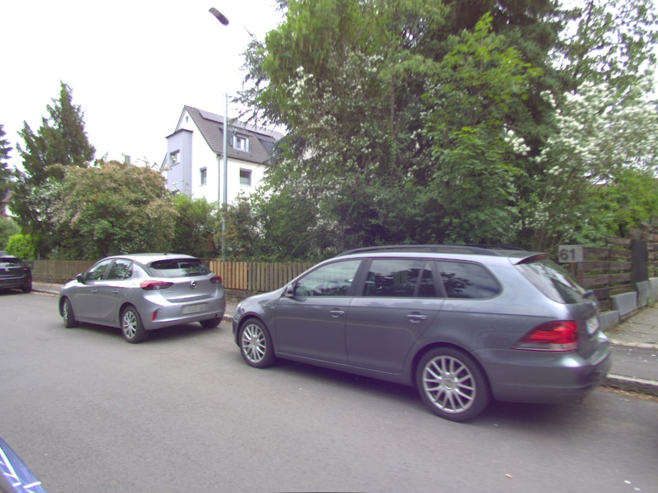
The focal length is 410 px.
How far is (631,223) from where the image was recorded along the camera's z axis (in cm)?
776

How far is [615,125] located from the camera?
18.3 ft

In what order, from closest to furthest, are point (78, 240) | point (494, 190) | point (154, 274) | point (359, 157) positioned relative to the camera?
1. point (154, 274)
2. point (494, 190)
3. point (359, 157)
4. point (78, 240)

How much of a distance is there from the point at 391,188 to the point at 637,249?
4.80 metres

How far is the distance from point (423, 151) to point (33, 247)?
20.2 meters

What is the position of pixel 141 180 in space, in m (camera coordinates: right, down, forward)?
(-7.58, -2.61, 16.50)

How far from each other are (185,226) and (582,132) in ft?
70.3

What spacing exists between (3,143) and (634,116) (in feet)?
269

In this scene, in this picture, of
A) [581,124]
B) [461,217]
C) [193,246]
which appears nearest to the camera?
[581,124]

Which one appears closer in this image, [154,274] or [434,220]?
[154,274]

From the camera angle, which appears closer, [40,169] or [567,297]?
[567,297]

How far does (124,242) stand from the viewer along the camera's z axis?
15.7m

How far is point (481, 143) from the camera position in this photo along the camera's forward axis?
7199 mm

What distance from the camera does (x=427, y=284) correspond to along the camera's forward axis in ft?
12.7

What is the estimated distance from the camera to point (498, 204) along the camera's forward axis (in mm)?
7166

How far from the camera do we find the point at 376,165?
928 centimetres

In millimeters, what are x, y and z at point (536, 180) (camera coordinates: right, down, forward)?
(4207, -1292, 8355)

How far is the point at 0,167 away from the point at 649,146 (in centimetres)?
8020

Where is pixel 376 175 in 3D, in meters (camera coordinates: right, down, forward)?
(1.04, -1.52, 8.98)

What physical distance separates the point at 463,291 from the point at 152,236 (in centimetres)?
1536

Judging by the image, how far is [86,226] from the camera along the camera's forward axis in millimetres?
15373

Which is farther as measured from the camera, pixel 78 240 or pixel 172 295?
pixel 78 240

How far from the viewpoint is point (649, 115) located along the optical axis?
16.5 feet
